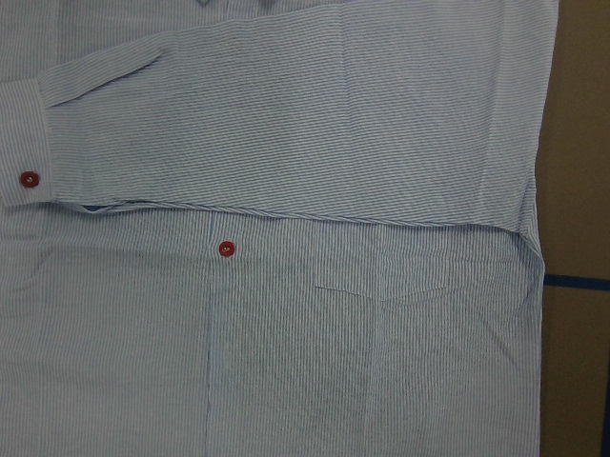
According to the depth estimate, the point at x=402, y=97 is 0.369 metres from the camera.
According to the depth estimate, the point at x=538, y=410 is 0.365 metres from the camera.
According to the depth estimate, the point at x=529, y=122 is 0.368 metres from the camera.
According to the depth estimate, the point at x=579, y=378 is 0.375 metres from the camera.
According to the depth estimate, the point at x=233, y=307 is 0.360 metres from the camera.
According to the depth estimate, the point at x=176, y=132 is 0.361 metres from the camera.
